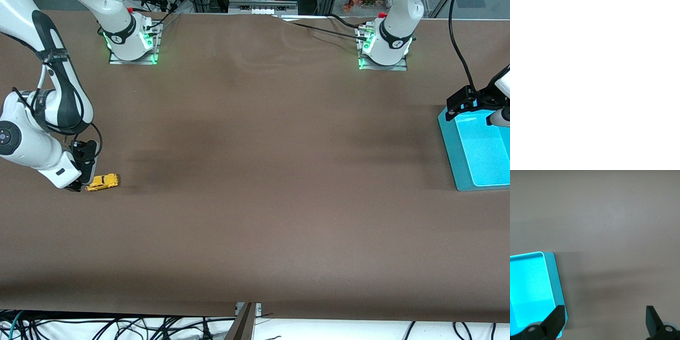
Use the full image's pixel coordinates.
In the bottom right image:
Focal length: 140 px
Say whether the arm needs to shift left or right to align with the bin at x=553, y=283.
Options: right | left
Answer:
left
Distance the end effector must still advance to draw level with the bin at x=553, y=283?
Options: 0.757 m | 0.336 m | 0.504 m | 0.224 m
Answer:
0.336 m
